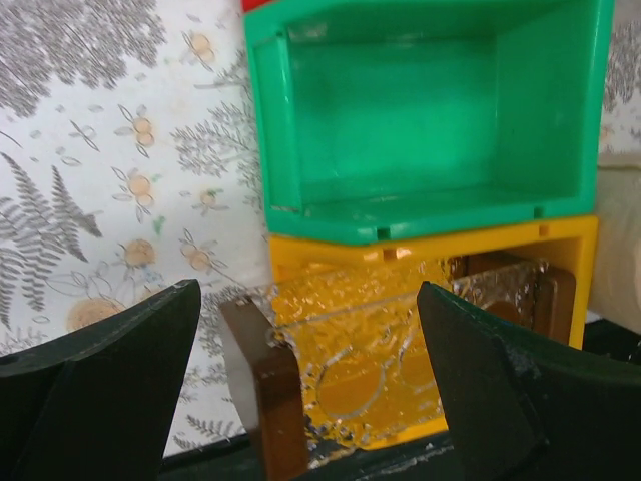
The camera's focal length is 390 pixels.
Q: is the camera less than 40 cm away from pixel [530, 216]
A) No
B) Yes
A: B
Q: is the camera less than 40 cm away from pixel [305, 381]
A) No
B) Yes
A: B
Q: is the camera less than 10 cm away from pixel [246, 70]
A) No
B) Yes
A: A
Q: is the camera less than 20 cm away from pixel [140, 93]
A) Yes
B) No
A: B
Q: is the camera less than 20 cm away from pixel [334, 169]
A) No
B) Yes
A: A
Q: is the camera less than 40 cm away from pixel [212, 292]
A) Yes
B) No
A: A
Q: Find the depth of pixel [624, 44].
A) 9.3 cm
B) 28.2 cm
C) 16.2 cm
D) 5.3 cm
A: B
